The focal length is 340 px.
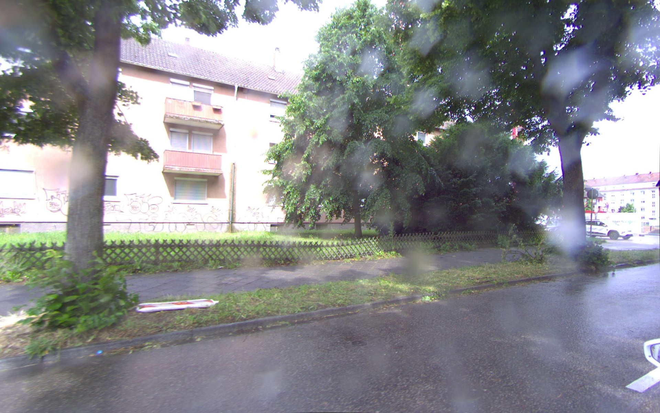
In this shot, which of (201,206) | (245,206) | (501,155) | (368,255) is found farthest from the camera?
(245,206)

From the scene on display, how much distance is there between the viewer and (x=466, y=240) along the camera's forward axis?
13987 mm

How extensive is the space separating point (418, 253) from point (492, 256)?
230 centimetres

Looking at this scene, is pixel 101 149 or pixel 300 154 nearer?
pixel 101 149

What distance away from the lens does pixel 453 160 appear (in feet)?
57.7

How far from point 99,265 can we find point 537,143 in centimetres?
1630

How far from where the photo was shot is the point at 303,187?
616 inches

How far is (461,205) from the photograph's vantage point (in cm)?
1577

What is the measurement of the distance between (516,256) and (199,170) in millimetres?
16878

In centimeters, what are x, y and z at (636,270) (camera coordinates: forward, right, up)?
(944, 849, -164)

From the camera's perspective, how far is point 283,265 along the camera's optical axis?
9.24m

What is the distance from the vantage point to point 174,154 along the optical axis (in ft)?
61.8

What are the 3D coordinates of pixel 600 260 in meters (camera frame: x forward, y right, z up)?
(10.06, 7.96, -1.48)

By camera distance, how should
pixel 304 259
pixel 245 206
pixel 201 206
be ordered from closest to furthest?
pixel 304 259 → pixel 201 206 → pixel 245 206

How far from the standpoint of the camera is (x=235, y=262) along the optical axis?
8.81 metres

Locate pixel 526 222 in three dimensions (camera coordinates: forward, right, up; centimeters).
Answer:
(1785, 1022, -68)

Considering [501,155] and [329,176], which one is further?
[501,155]

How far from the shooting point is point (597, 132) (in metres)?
10.4

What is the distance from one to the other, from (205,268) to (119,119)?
12.9 feet

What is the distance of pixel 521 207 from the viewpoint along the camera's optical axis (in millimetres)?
17752

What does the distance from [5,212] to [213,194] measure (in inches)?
378

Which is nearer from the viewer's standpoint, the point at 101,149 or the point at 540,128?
the point at 101,149

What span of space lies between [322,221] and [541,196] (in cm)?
1398
